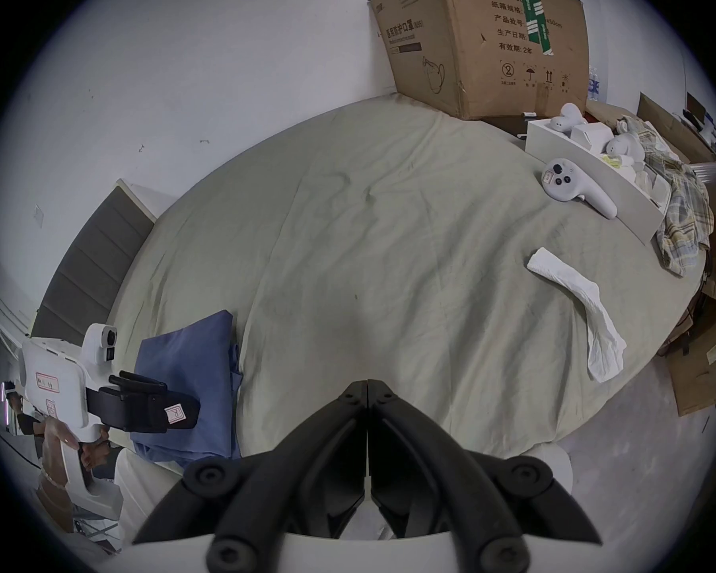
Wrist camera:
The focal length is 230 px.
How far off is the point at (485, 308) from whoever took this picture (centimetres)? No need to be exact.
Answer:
The distance between the lens and the point at (485, 308) is 18 cm.
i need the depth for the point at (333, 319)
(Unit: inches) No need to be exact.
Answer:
The point at (333, 319) lies at roughly 9 in from the camera.
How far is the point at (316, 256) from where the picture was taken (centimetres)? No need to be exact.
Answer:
The range from the camera to the point at (316, 256) is 28 cm.
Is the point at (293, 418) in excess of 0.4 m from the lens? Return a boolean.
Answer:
False
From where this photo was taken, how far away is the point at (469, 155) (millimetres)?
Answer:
Seen from the camera, the point at (469, 155) lies at a depth of 320 mm.
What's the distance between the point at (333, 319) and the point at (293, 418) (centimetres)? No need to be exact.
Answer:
The distance of the point at (333, 319) from the point at (293, 418) is about 10 cm.
